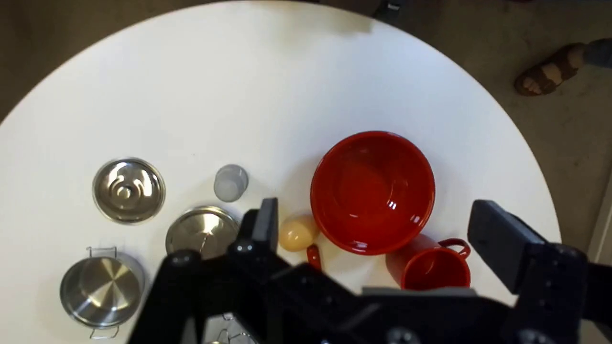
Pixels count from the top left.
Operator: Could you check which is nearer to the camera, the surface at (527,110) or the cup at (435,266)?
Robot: the cup at (435,266)
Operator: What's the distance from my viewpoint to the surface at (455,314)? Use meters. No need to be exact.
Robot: approx. 0.09 m
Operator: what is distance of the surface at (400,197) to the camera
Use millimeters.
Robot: approx. 506 mm
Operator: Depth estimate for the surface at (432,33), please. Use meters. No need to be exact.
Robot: approx. 1.27 m
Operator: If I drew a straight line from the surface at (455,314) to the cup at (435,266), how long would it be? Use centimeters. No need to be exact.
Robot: approx. 46 cm
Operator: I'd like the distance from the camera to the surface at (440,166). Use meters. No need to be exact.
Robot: approx. 0.52 m
